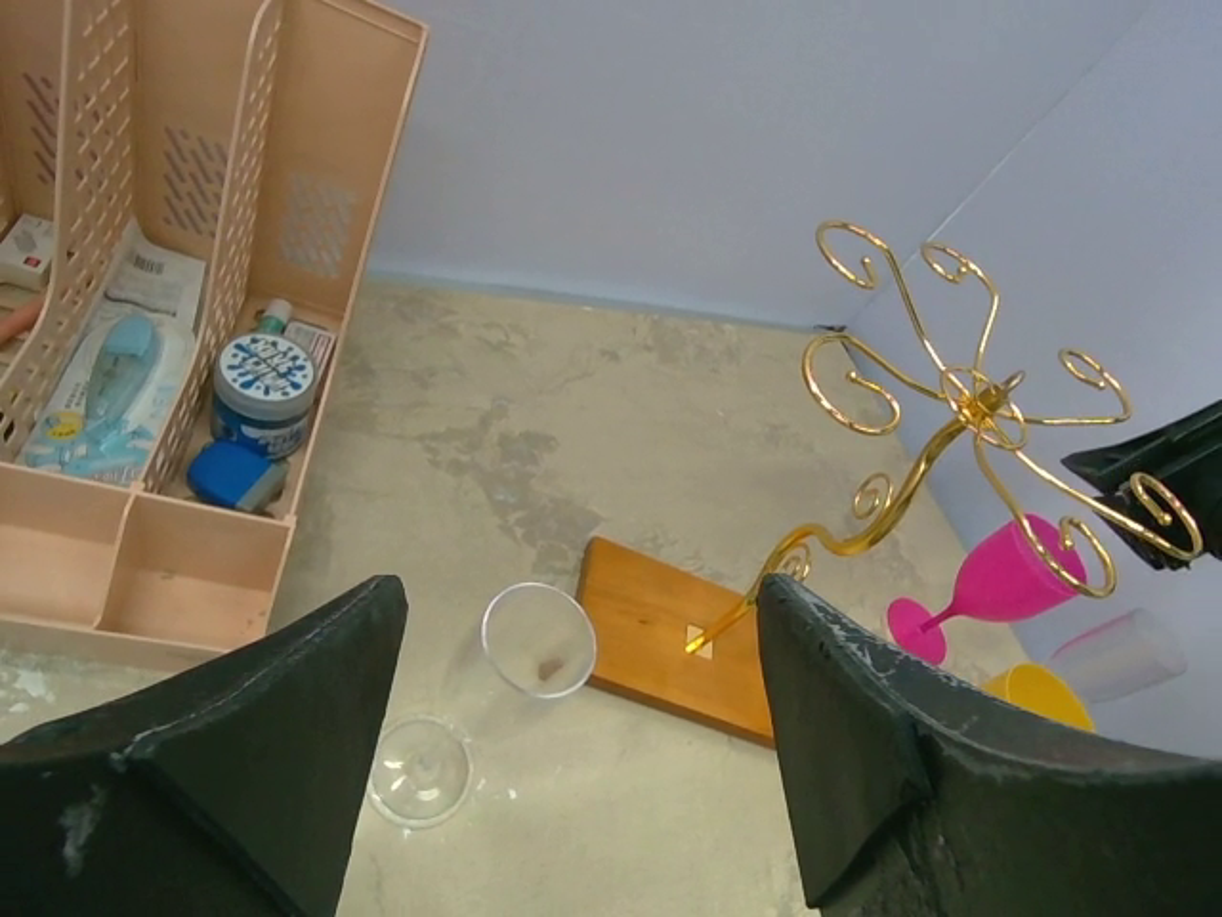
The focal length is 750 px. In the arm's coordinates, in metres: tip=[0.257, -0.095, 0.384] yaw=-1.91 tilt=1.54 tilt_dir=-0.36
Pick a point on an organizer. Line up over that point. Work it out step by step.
Organizer: pixel (239, 100)
Going straight down, the gripper lands at: (307, 908)
Offset right in the picture ≈ -0.154 m
Offset up in the picture ≈ 0.328 m
Picture right, in the arm's axes = (cos(yaw), sin(yaw)) = (cos(-1.91), sin(-1.91)) = (-0.333, -0.943)
Picture up, in the arm's axes = (-sin(yaw), cos(yaw)) = (0.943, -0.333)
Move = offset right * picture right + offset up * picture up = -0.154 * (-0.333, -0.943) + 0.328 * (0.943, -0.333) = (0.361, 0.036) m
New position = tip + move = (0.257, -0.095) + (0.361, 0.036) = (0.618, -0.059) m
Length of the move = sqrt(0.361^2 + 0.036^2) = 0.363 m
Already lined up (within 0.02 m)? 0.363 >= 0.02, so no
